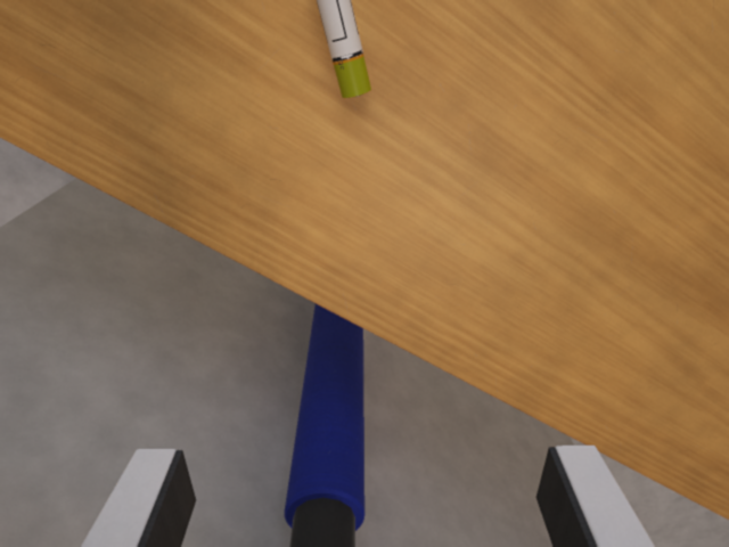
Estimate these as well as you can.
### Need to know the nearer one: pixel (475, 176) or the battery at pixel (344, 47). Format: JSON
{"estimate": "battery at pixel (344, 47)"}

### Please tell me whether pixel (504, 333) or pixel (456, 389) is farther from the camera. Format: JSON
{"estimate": "pixel (456, 389)"}

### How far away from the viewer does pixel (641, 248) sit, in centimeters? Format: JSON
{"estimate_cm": 40.7}

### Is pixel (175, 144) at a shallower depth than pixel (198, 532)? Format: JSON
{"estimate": true}

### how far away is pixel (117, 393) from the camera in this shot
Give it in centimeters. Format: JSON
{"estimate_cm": 62.6}

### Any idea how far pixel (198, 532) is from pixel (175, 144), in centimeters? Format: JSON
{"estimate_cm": 43.0}

